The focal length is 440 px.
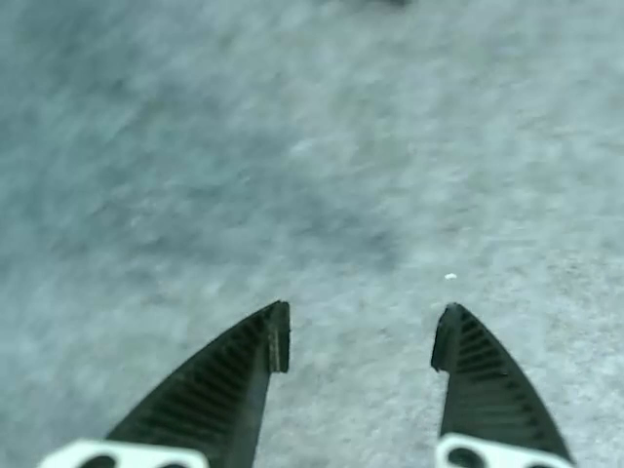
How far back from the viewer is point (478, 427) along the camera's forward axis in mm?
82

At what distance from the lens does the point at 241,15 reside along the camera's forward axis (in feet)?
0.386

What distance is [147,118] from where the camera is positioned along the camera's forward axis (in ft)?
0.407

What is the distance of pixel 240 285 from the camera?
13.9 centimetres

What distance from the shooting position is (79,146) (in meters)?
0.126

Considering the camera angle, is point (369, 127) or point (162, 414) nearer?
point (162, 414)

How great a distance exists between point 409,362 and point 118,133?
0.377 ft

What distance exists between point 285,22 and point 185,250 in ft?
0.234

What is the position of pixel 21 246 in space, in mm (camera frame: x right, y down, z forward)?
(-91, 4, 133)

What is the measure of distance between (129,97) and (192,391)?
0.082 meters

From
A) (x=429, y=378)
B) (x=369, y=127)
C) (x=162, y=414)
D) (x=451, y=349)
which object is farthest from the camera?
(x=429, y=378)

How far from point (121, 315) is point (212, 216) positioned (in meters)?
0.044

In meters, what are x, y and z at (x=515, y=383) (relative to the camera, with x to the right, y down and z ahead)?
(0.040, 0.031, 0.092)

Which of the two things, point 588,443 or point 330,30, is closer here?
point 330,30

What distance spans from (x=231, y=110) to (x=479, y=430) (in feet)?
0.326

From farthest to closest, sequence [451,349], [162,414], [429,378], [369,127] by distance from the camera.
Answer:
1. [429,378]
2. [369,127]
3. [451,349]
4. [162,414]

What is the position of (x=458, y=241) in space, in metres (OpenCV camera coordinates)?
(0.042, 0.002, 0.137)

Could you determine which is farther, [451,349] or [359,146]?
[359,146]

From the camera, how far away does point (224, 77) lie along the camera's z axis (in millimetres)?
122

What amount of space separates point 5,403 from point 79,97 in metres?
0.107

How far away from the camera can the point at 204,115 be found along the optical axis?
0.124 m

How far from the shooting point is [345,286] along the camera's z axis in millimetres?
140

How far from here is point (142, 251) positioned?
0.442 feet
